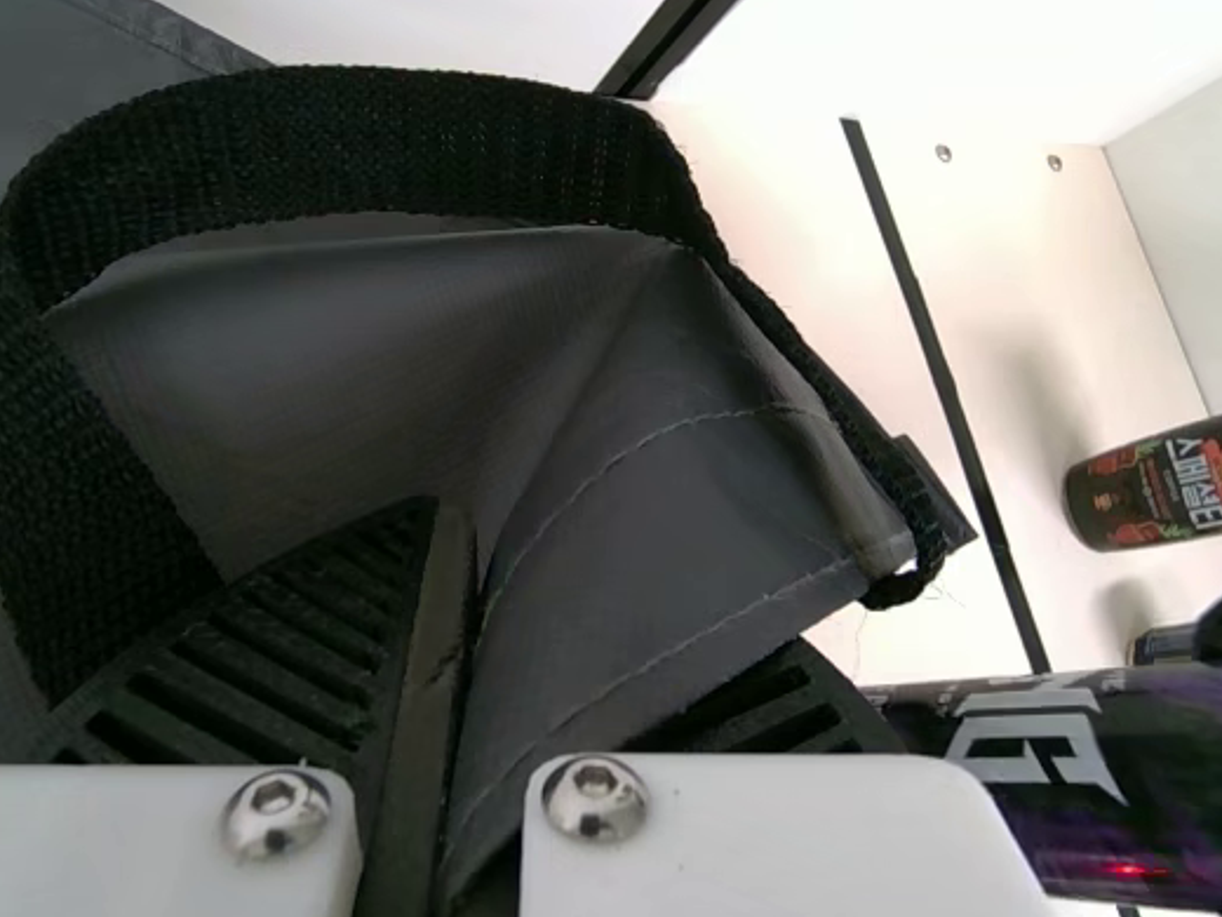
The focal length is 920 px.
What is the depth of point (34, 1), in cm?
32.7
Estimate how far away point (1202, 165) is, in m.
0.69
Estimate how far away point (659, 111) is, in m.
0.51
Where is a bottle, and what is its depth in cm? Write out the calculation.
Position in the image: (1187, 483)
Opposite edges: (1178, 428), (1198, 537)
Apparent size = √((1198 − 1178)² + (537 − 428)²) = 111 px
Real size ≈ 6.4 cm
Distance from the camera = focal length × real size / apparent size = 920 × 6.4 / 111 = 53.0 cm
